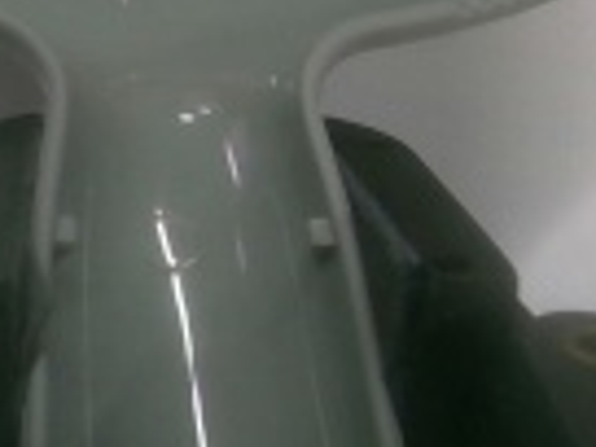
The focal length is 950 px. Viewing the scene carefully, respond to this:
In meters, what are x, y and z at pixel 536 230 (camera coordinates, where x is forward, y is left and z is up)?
(0.199, -0.044, -0.001)

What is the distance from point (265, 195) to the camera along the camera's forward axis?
3.78 inches

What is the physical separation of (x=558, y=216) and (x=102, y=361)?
0.444 ft

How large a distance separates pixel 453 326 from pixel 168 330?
2.4cm

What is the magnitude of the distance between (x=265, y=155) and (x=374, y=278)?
0.018 m

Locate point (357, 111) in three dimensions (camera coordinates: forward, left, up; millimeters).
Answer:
(200, -11, 23)

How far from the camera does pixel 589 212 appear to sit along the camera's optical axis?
0.205m

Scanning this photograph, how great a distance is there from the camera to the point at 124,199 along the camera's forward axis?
0.308 ft

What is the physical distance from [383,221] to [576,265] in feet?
0.386

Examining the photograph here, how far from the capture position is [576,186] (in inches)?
8.15

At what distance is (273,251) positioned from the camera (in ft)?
0.305

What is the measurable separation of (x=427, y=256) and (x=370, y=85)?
125 mm

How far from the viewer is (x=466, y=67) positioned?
213 mm

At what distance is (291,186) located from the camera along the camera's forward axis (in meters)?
0.097

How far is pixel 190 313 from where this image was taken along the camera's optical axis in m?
0.089

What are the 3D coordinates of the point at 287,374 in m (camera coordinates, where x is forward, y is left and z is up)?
(0.087, 0.001, -0.013)

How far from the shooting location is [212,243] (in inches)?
3.65
